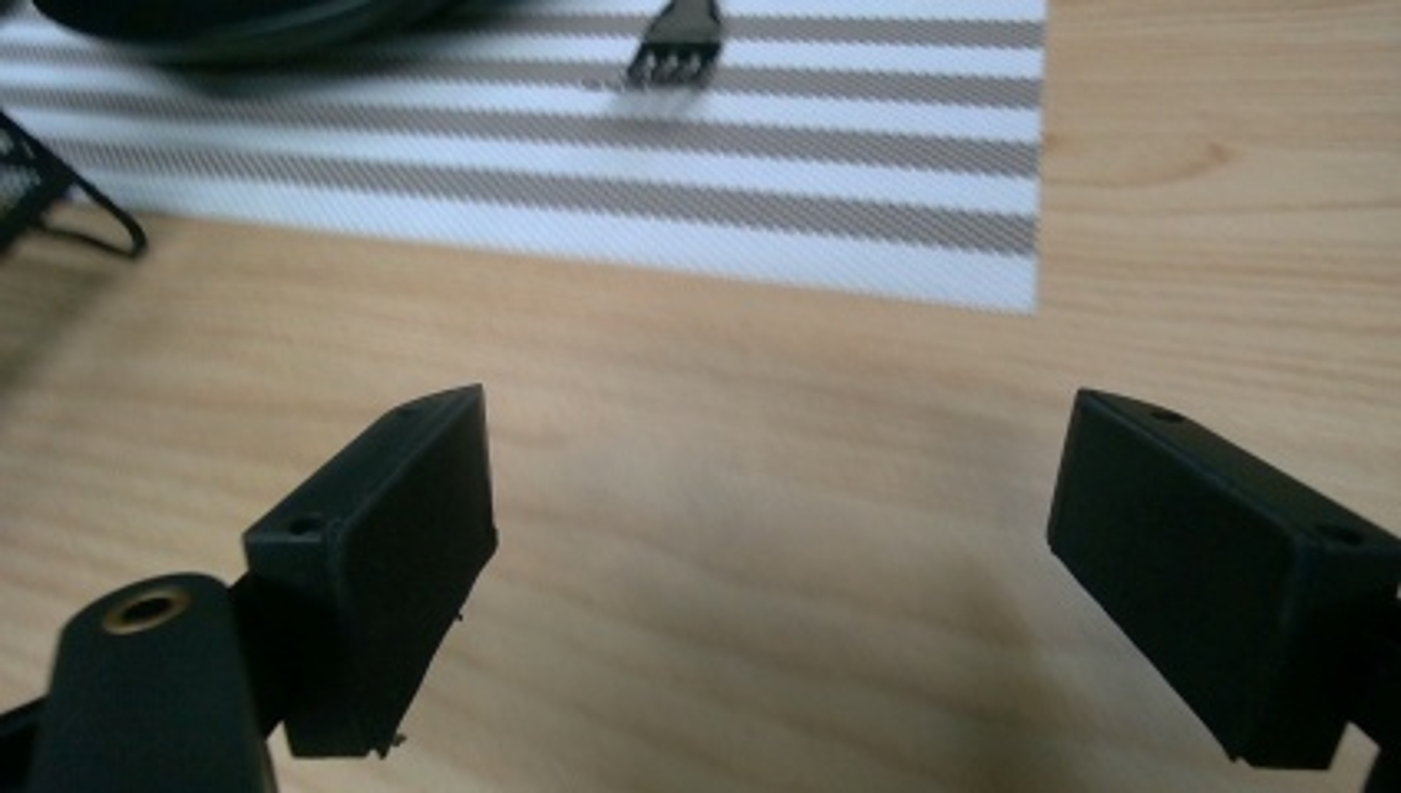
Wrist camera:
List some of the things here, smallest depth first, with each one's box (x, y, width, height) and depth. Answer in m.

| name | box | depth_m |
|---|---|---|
| striped placemat | [0, 0, 1044, 311] | 0.170 |
| black fork | [625, 0, 99, 89] | 0.197 |

